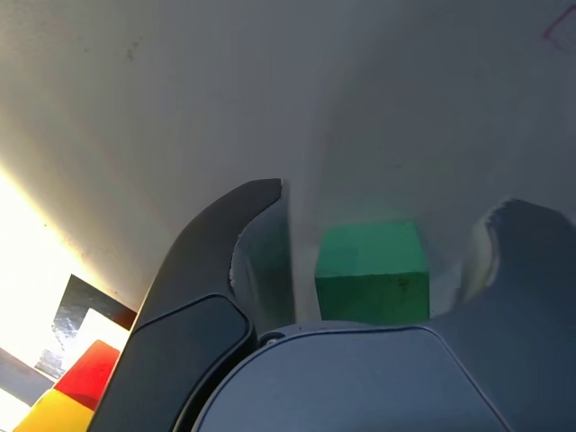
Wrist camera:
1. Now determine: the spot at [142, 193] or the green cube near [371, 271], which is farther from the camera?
The spot at [142, 193].
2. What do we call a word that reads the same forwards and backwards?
A word that reads the same in both directions is called a palindrome.
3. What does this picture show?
A dark robot gripper reaches around a small block on a pale surface, with a few other colourful objects and bright light at the lower left.
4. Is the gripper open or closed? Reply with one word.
Open
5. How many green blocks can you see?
Just one.
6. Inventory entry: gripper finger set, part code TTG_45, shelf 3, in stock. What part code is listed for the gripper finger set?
The part code listed is TTG_45.
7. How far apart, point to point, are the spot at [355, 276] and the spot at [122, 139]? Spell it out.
Twelve centimetres.
